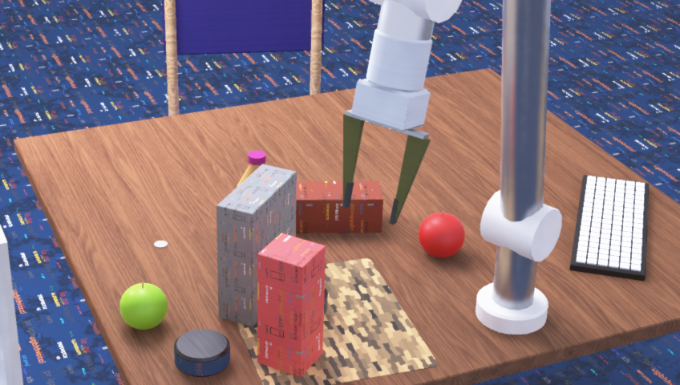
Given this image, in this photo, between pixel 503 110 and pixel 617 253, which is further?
pixel 617 253

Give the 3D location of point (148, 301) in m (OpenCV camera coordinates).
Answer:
(-0.300, 0.171, 1.937)

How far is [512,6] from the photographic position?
5.631 feet

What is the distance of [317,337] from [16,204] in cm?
219.3

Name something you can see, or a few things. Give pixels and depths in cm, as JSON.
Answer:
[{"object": "can", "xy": [202, 353], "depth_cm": 186.2}, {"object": "box", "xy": [329, 212], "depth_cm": 224.2}]

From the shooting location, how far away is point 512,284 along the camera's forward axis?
1.972 meters

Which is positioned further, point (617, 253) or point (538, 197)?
point (617, 253)

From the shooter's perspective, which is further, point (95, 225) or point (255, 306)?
point (95, 225)

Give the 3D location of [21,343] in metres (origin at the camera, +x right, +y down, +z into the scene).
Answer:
(-0.825, 0.391, 3.195)

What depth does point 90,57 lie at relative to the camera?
16.159ft

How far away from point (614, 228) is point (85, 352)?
1505 millimetres

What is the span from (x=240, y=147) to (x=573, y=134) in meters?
0.721

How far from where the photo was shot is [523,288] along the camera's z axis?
6.479ft

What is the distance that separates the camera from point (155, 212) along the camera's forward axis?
231.3 cm

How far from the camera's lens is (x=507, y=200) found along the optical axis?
6.244 ft

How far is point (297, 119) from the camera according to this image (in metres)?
2.695

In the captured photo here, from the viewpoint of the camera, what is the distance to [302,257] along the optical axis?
1805mm

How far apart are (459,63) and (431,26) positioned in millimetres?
3502
